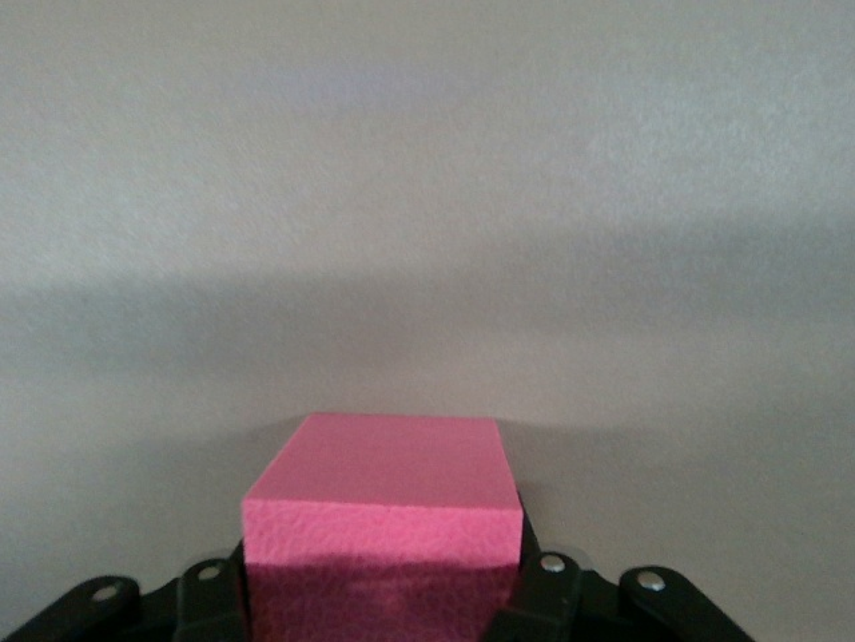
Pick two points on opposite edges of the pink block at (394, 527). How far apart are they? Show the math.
Actual size ≈ 6.1 cm
Edge pixels: (243, 527), (521, 527)
Apparent size = 521 - 243 = 278 px
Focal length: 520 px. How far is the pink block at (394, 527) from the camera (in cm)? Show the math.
Distance = focal length * actual size / apparent size = 520 * 6.1 / 278 = 11.4 cm
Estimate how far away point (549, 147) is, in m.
0.152
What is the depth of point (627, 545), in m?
0.170
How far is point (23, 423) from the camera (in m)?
0.170
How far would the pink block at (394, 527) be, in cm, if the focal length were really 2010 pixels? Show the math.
Distance = focal length * actual size / apparent size = 2010 * 6.1 / 278 = 44.1 cm
